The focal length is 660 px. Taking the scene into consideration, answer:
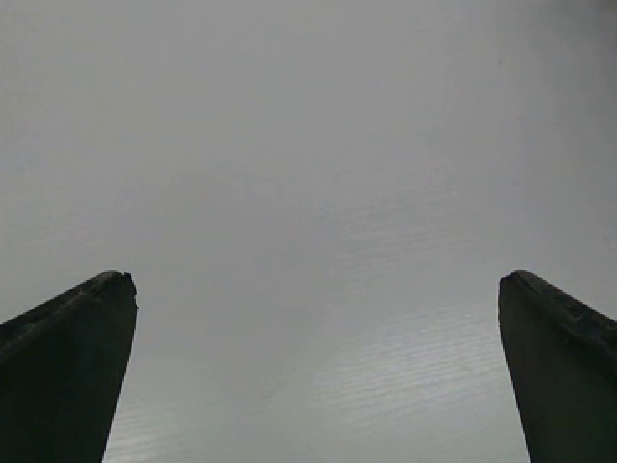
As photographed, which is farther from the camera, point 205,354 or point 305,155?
point 305,155

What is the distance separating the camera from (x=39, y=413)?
10.6 cm

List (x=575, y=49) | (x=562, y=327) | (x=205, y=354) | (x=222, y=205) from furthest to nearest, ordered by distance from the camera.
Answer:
(x=575, y=49) > (x=222, y=205) > (x=205, y=354) > (x=562, y=327)

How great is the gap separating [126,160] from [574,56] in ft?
1.166

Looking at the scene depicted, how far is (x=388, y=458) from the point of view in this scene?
14.69 inches

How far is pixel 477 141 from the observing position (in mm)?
465

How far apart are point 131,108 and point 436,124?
20.9cm

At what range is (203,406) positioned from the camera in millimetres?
368

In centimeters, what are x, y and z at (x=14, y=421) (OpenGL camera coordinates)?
(-4.3, -2.8, -9.8)

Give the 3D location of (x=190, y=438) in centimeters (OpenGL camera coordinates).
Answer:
(-6.3, -11.2, -36.1)

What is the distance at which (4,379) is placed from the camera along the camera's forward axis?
9.5cm

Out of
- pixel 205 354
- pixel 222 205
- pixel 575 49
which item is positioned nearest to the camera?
pixel 205 354

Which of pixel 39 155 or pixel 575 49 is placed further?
pixel 575 49

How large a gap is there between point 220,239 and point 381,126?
140mm

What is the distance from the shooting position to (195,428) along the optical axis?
363 mm

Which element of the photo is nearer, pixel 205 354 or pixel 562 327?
pixel 562 327

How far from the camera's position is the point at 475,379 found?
15.73 inches

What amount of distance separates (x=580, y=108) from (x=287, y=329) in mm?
290

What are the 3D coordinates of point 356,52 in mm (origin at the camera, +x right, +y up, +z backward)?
(35, 131, -475)

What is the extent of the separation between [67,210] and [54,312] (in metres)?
0.299

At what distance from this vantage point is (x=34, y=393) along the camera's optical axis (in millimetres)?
104

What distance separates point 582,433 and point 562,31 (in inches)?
19.43

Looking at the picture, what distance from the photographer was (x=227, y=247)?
40.4 centimetres
